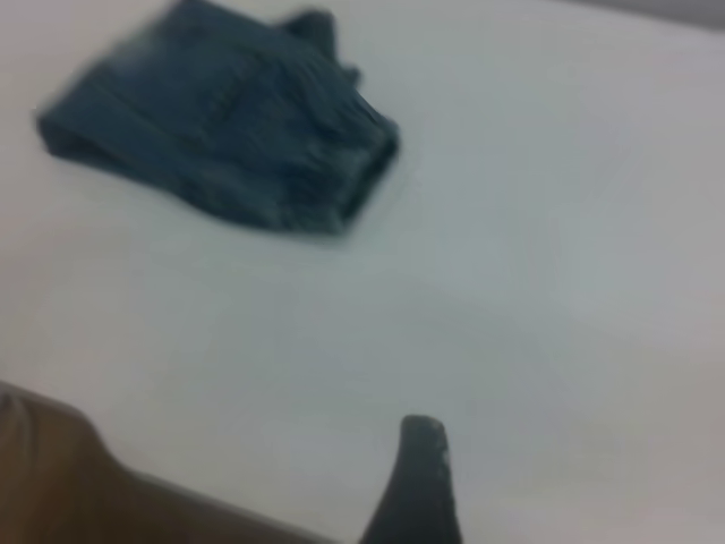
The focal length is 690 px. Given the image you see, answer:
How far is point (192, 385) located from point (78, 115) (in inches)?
10.22

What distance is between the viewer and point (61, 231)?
0.549 meters

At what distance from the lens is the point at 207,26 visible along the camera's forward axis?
0.626 meters

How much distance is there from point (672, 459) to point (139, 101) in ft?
1.603

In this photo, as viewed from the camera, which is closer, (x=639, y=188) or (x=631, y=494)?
(x=631, y=494)

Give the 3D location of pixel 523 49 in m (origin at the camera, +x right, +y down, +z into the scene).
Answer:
(0.167, -0.228, 0.691)

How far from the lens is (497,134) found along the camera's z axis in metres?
0.620

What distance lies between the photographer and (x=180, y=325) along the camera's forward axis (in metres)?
0.497

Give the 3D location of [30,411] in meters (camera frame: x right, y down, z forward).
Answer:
(-0.215, 0.089, 0.460)

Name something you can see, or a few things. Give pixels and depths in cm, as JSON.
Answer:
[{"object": "pants", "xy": [225, 125], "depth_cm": 57.5}]

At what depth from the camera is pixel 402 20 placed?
28.39 inches

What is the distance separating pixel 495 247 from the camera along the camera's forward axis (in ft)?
1.776

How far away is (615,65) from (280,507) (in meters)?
0.523

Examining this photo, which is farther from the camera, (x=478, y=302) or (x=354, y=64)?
(x=354, y=64)

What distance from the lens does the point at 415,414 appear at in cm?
45.7

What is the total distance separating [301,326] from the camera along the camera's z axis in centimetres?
49.6

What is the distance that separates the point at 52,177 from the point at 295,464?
330 millimetres

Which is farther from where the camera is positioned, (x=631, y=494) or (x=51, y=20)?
(x=51, y=20)
